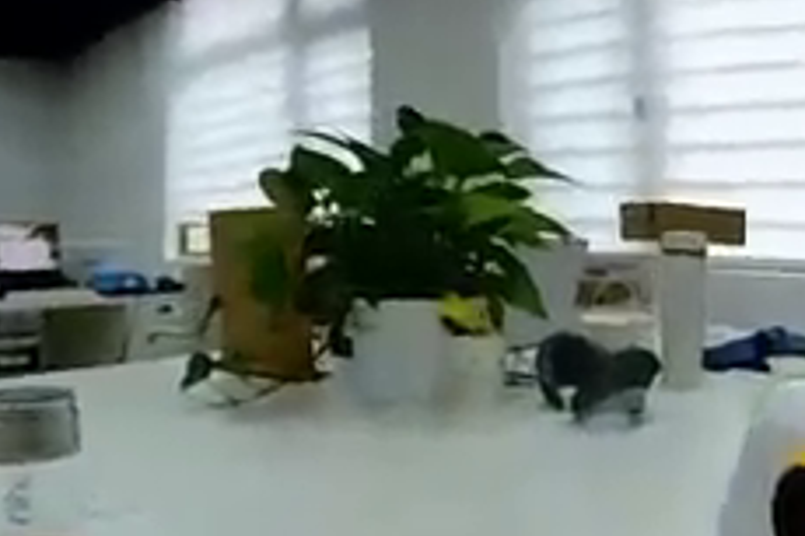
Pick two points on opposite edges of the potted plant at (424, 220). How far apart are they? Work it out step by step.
True size ≈ 32.6 cm
Opposite edges: (320, 325), (508, 137)
Size in the image = √((508 − 320)² + (325 − 137)²) = 266 px
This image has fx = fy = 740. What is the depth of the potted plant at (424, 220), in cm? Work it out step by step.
Depth = focal length × true size ÷ size in the image = 740 × 32.6 ÷ 266 = 90.7 cm
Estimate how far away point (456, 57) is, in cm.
271.8
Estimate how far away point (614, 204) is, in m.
2.328
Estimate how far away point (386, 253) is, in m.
0.870
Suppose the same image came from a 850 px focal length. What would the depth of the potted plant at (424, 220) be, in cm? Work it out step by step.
Depth = focal length × true size ÷ size in the image = 850 × 32.6 ÷ 266 = 104.2 cm
